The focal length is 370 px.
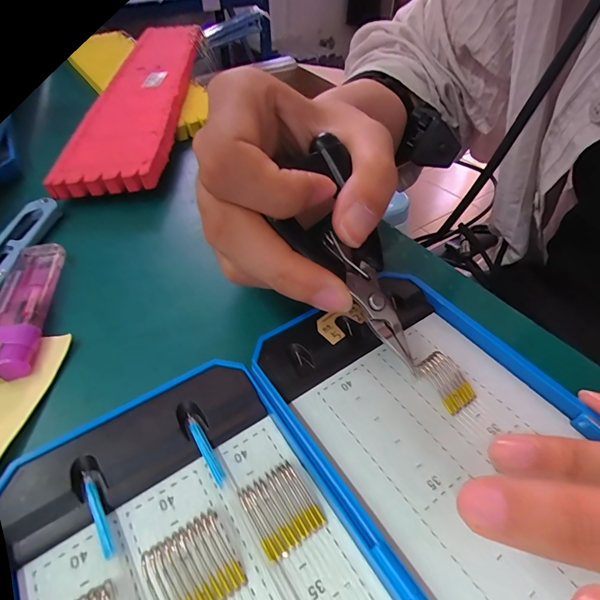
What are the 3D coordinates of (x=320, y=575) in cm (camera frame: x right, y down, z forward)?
(0.6, 7.6, 10.1)

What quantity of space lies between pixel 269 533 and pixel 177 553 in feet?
0.08

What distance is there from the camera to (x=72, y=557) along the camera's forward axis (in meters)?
0.10

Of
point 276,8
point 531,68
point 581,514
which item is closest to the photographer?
point 581,514

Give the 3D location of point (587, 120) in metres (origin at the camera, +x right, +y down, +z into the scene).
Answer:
(0.154, -0.096, 0.198)

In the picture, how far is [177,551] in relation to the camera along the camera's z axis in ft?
0.33

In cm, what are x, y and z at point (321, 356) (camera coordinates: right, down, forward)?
(0.9, 2.2, 14.7)

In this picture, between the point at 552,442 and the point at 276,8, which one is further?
the point at 276,8

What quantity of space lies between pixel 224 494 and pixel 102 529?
0.03 meters

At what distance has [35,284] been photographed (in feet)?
0.57

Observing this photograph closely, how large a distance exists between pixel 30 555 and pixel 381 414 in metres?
0.11

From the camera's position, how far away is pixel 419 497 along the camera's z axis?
0.377 ft

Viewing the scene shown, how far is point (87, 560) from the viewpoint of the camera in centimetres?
10.3

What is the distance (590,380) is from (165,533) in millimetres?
164

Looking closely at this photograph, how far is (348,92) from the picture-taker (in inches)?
10.31

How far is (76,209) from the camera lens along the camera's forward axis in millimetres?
234

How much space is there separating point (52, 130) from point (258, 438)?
650mm

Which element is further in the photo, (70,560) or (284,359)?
(284,359)

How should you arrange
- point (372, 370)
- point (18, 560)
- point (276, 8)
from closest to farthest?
point (18, 560) → point (372, 370) → point (276, 8)

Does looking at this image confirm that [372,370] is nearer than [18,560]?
No

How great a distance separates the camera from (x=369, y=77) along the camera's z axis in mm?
279

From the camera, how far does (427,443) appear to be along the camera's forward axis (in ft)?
0.41
